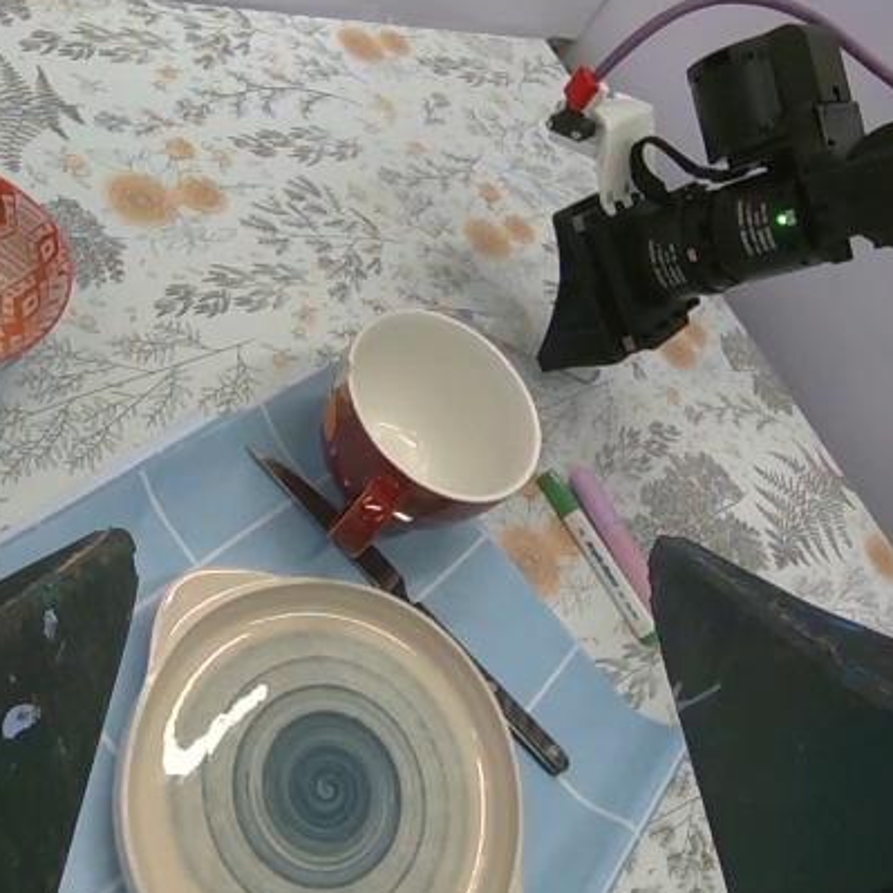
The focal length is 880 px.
Question: How far left/right must the TCP travel to sit in line with the plate seen at (318,786)?
Answer: The lateral move that lines the hand up with the plate seen at (318,786) is 3.4cm to the left.

Question: quick check: the pink pen seen at (587,486) left or right of the tool tip
Answer: Measured against the claw, the pink pen seen at (587,486) lies right.

Question: Given the gripper's current pointing direction, how far ahead of the fingertips is the plate seen at (318,786)?
Answer: For the fingertips to be even with the plate seen at (318,786), the arm must advance 4.9cm.

